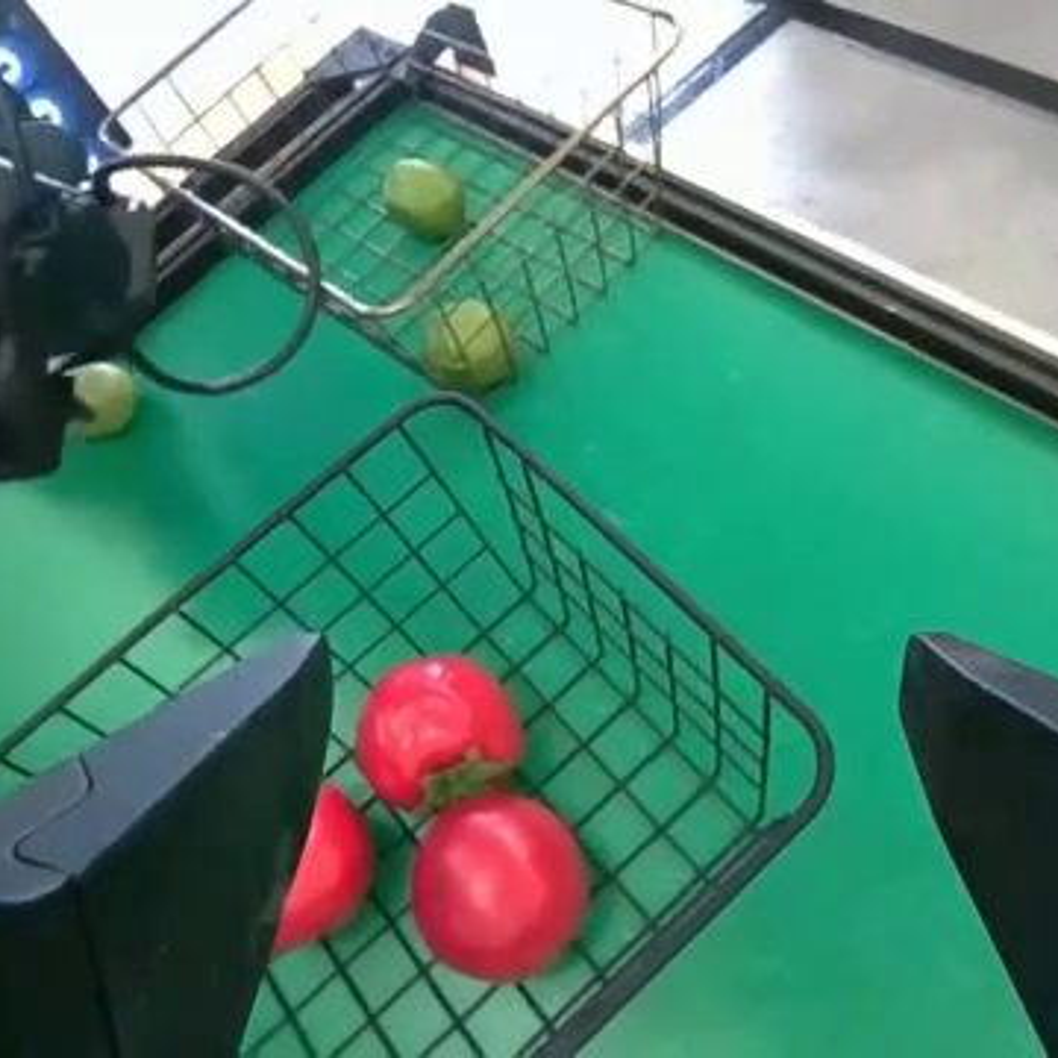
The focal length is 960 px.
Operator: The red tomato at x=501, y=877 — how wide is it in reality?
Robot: 6.7 centimetres
